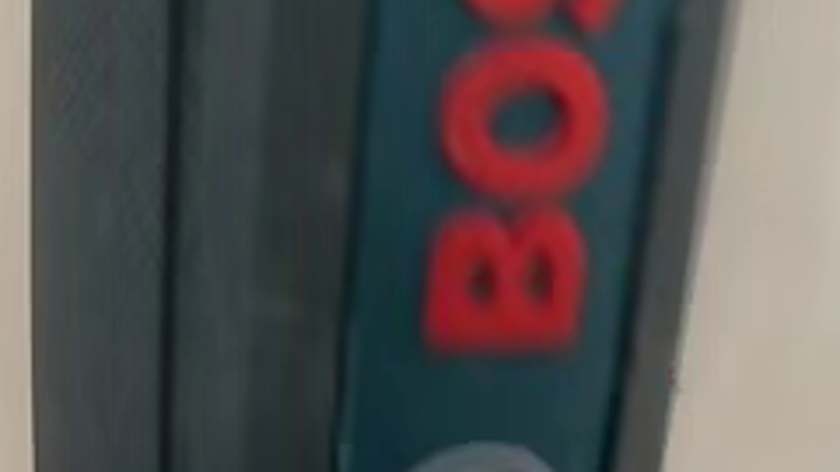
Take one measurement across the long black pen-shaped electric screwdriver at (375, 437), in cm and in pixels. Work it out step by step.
Actual span ≈ 3.2 cm
Edges: (36, 431), (658, 443)
Span in the image = √((658 - 36)² + (443 - 431)²) = 622 px
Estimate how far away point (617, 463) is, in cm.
6.8
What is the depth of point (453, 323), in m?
0.063
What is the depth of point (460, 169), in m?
0.061
